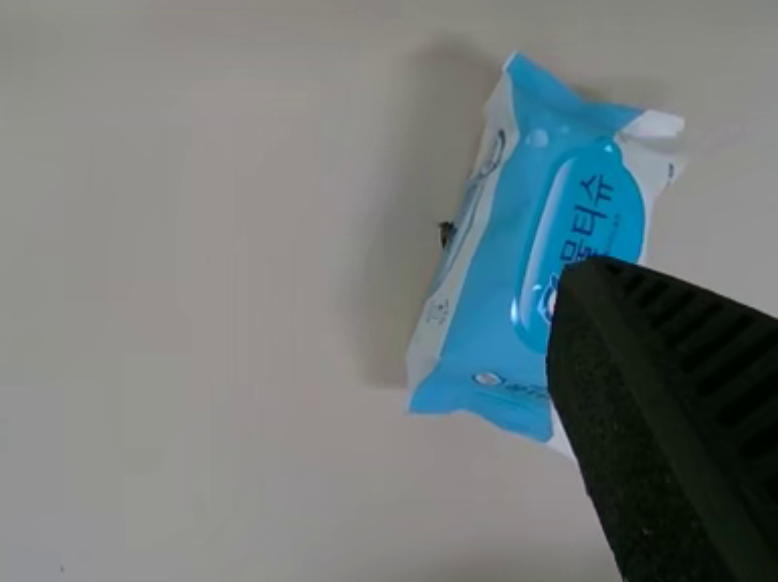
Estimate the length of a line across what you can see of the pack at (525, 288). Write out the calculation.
Actual span: about 13.7 cm
Opposite edges: (477, 415), (597, 102)
Span in pixels = sqrt((597 - 477)^2 + (415 - 102)^2) = 335 px
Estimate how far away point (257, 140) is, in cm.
33.0
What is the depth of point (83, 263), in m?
0.310
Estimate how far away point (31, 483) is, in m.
0.296
